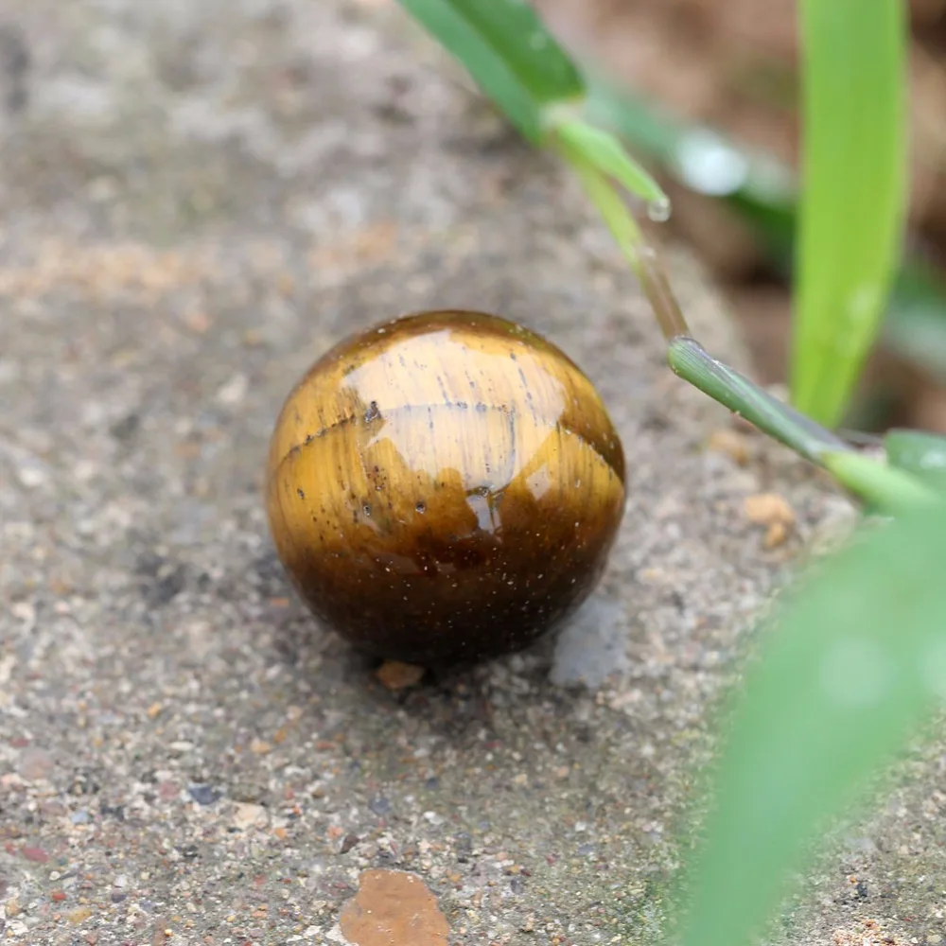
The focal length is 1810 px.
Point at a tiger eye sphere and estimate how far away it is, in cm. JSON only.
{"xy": [445, 487], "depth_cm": 9.8}
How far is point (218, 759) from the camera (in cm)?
10.8
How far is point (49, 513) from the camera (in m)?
0.12
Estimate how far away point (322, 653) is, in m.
0.12
